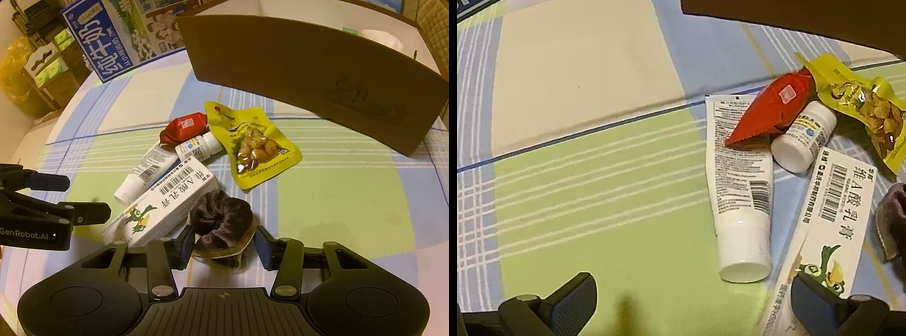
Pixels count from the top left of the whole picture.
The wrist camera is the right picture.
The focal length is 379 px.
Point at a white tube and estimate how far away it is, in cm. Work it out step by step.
Location: (740, 181)
Edge pixels: (708, 189), (773, 188)
Apparent size = √((773 - 708)² + (189 - 188)²) = 65 px
Actual size ≈ 3.8 cm
Depth = focal length × actual size / apparent size = 379 × 3.8 / 65 = 22.2 cm
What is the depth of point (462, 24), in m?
0.309
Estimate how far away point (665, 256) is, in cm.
21.4
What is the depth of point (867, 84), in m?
0.268
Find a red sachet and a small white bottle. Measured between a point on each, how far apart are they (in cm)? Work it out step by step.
Red sachet: pixel (775, 104), depth ≈ 22.1 cm
Small white bottle: pixel (806, 137), depth ≈ 22.2 cm
Offset across the image ≈ 2.7 cm
Depth offset = 22.2 - 22.1 = 0.1 cm
Straight-line distance = √(offset across the image² + depth offset²) = √(2.7² + 0.1²) = 2.7 cm
